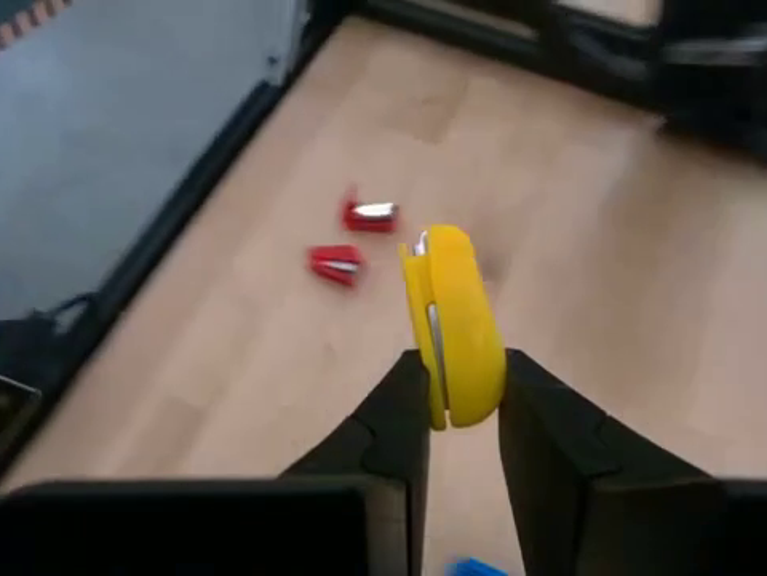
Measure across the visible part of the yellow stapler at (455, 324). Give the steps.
True size: about 1.6 cm
Endpoints: (414, 333), (494, 317)
Size in the image = sqrt((494 - 414)^2 + (333 - 317)^2) = 82 px
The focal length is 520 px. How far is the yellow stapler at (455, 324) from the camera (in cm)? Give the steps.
Distance from the camera = focal length * true size / size in the image = 520 * 1.6 / 82 = 10.1 cm
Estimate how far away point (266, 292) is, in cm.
37.0
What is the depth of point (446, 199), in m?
0.401
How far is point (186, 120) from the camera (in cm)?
43.3
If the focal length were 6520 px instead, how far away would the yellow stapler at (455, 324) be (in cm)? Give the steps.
Distance from the camera = focal length * true size / size in the image = 6520 * 1.6 / 82 = 127.2 cm
